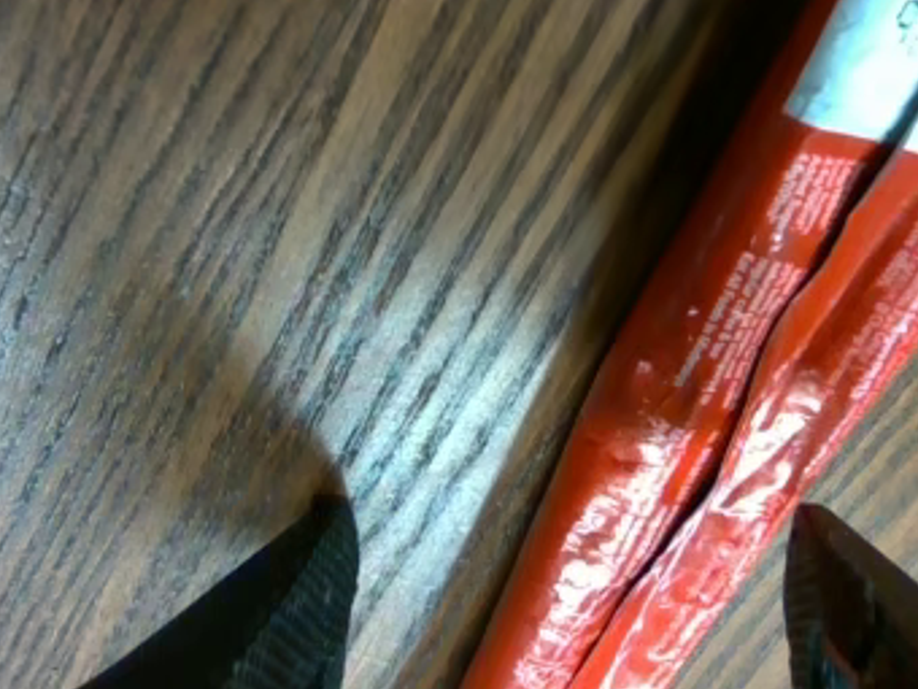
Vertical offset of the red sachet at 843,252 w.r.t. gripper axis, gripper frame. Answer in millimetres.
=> Target offset 36 mm up.
